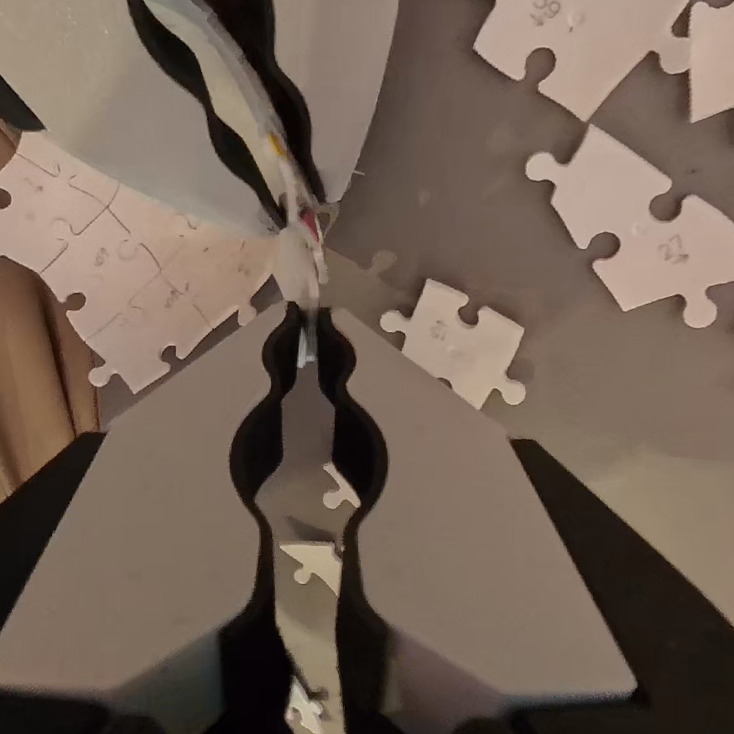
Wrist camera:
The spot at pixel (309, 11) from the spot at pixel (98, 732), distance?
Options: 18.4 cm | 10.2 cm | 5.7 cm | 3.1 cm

10.2 cm

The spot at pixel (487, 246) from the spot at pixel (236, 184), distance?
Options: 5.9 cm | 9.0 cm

5.9 cm

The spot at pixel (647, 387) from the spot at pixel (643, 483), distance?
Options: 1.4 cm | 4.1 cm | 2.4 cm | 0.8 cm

2.4 cm

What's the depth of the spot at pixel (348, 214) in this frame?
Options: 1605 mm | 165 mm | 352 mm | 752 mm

165 mm

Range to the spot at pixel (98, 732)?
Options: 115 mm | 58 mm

58 mm

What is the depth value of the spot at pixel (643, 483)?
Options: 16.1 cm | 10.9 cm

16.1 cm

